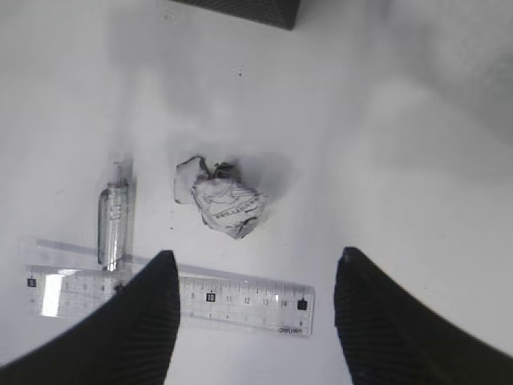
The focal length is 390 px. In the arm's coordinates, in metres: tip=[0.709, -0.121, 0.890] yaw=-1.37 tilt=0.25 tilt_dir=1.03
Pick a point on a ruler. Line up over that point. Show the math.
Ruler: at (210, 301)
Going straight down, the gripper lands at: (282, 183)
Gap right in the picture ≈ -0.039 m
Gap up in the picture ≈ -0.068 m
Picture right, in the arm's axes = (cos(yaw), sin(yaw)) = (cos(-1.37), sin(-1.37)) = (0.199, -0.980)
Picture up, in the arm's axes = (-sin(yaw), cos(yaw)) = (0.980, 0.199)
Move = gap right × picture right + gap up × picture up = -0.039 × (0.199, -0.980) + (-0.068) × (0.980, 0.199) = (-0.074, 0.025) m
New position = tip + move = (0.709, -0.121) + (-0.074, 0.025) = (0.635, -0.096) m
Distance to move = √((-0.074)² + 0.025²) = 0.078 m
Lined up already (within 0.02 m)? 0.078 ≥ 0.02, so no
